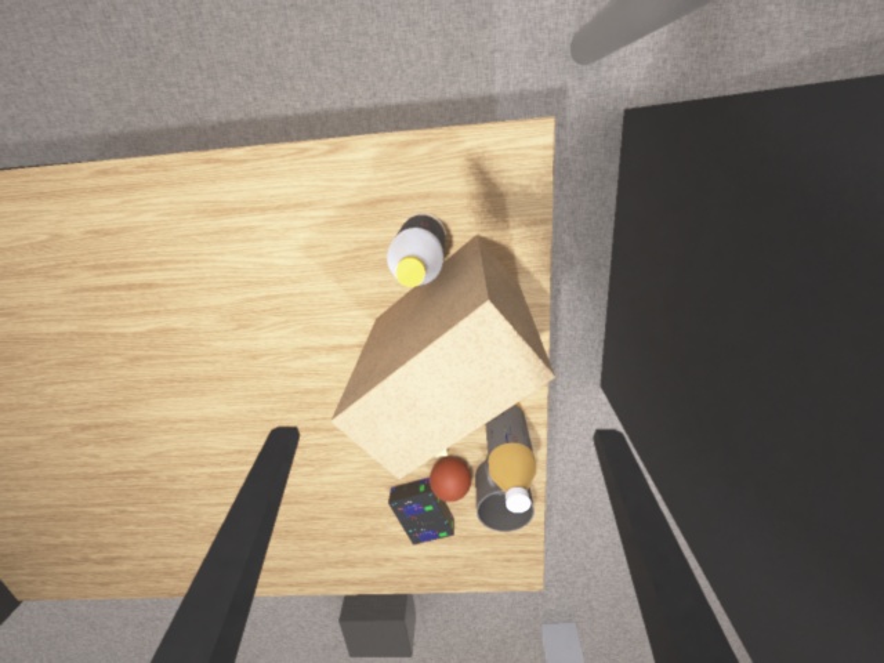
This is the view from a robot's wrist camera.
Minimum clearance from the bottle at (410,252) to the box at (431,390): 0.015 meters
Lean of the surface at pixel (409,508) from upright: 90 degrees
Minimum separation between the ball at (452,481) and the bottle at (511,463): 0.076 meters
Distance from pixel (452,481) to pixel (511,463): 0.164 meters
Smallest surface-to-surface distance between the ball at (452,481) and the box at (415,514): 0.009 meters
